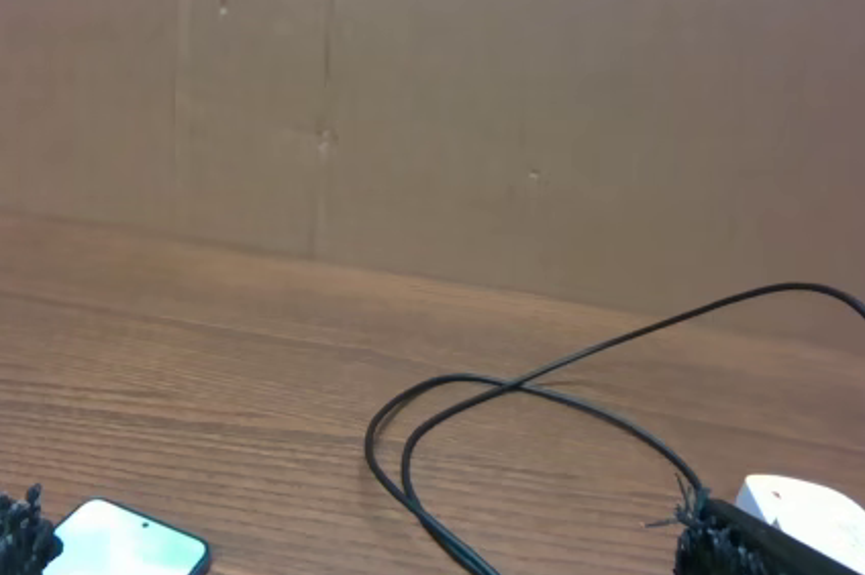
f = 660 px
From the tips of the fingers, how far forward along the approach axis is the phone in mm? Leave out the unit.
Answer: 145
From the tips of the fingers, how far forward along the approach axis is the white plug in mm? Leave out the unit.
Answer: 165
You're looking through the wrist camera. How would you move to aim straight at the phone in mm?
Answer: left 107, down 167
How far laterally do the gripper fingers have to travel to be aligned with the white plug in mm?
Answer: right 211
